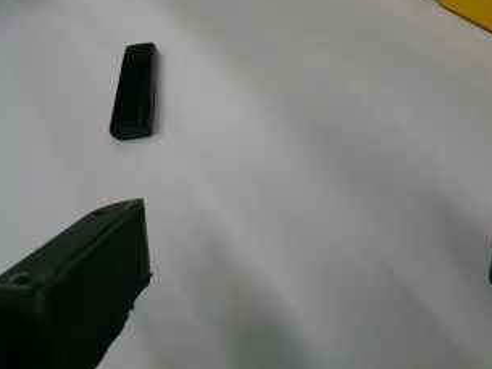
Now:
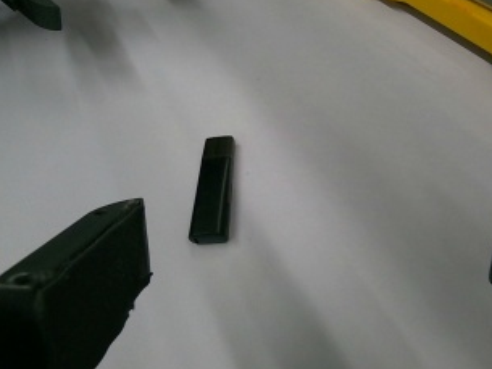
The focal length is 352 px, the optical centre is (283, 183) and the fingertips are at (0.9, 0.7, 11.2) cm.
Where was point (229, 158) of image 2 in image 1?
[152, 63]
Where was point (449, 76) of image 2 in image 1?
out of view
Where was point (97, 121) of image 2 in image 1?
[8, 42]
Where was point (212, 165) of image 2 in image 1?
[133, 67]
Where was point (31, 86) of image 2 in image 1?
out of view
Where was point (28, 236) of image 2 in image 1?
out of view
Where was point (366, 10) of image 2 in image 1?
out of view
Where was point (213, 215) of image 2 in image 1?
[135, 107]
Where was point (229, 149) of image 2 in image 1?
[152, 54]
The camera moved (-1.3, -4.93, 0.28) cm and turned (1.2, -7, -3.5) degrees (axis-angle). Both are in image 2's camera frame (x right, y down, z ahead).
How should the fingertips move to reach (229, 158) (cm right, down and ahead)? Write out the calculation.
In image 1: (152, 63)
Lens distortion: small
With the camera's turn undone = (152, 63) rotated by (-1.2, 7, 3.5) degrees = (207, 69)
Disparity in y = 69 - 158 = -89 px
Pixels from centre = 69 - 183 = -114 px
Depth = (focal length * move down - pixels from centre * move ahead) / disparity = (352 * (-4.93) - (-114) * 0.28) / (-89) = (-1735.36 - (-31.92)) / (-89) = -1703.44 / (-89) = 19.1 cm
Right of the camera = (x - centre x) * depth / focal length = (229 - 283) * 19.1 / 352 = -2.9 cm
Down from the camera = (y - centre y) * depth / focal length = (158 - 183) * 19.1 / 352 = -1.4 cm
Offset = (right, down, depth) - fingertips = (-2.9, -1.4, 19.1) - (0.9, 0.7, 11.2) = (-3.8, -2.1, 7.9) cm
Would closing now pinch that exact spot? no
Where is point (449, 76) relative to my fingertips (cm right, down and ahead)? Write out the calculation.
In image 1: out of view, so can't triangulate
Depth: about 20.6 cm
Right of the camera = (x - centre x) * depth / focal length = (449 - 283) * 20.6 / 352 = 9.7 cm
Down from the camera = (y - centre y) * depth / focal length = (76 - 183) * 20.6 / 352 = -6.3 cm
Offset = (right, down, depth) - fingertips = (9.7, -6.3, 20.6) - (0.9, 0.7, 11.2) = (8.8, -7.0, 9.4) cm
Would closing now pinch that exact spot? no
